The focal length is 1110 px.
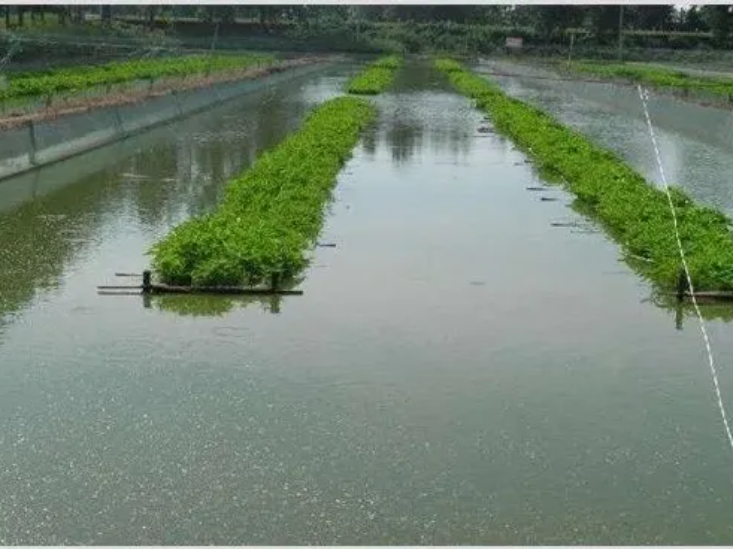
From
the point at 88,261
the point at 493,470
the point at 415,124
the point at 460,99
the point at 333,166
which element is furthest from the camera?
the point at 460,99

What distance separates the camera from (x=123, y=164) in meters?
29.4

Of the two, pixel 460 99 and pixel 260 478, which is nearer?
pixel 260 478

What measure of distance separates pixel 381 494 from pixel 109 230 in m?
12.4

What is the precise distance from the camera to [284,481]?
8961mm

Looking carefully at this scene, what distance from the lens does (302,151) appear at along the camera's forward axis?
28.4 meters

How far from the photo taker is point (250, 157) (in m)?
32.0

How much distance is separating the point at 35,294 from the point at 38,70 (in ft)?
149

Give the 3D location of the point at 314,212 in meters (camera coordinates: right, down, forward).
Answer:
(-0.97, -1.15, 20.55)

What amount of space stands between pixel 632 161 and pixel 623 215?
12758 millimetres

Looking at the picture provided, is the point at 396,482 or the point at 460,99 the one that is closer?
the point at 396,482

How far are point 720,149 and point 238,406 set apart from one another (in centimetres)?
2823

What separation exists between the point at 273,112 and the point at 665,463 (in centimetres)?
4103

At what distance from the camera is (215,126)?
137 feet

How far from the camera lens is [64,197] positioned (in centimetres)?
2367

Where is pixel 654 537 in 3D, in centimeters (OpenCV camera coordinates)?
(214, 195, 825)

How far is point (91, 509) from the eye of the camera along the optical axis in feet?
27.3

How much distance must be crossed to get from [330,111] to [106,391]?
3255cm

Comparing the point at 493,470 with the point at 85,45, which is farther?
the point at 85,45

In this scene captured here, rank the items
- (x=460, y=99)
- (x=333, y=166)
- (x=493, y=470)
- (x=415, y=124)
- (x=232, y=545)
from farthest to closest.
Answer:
(x=460, y=99)
(x=415, y=124)
(x=333, y=166)
(x=493, y=470)
(x=232, y=545)

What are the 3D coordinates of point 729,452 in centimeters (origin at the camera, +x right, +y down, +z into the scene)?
(322, 158, 987)

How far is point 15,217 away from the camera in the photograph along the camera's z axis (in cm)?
2092

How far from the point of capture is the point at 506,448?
9814 millimetres
